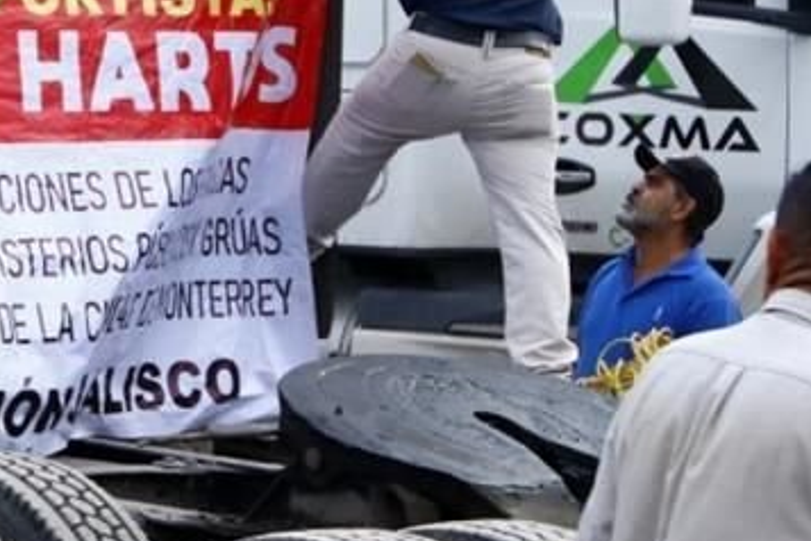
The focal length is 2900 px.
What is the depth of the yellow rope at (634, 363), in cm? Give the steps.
Edge pixels: (663, 328), (602, 393)
Physical size ≈ 19.9 cm
Apparent size = √((663 - 602)² + (393 - 328)²) = 89 px
Depth = focal length × physical size / apparent size = 2900 × 19.9 / 89 = 648.4 cm
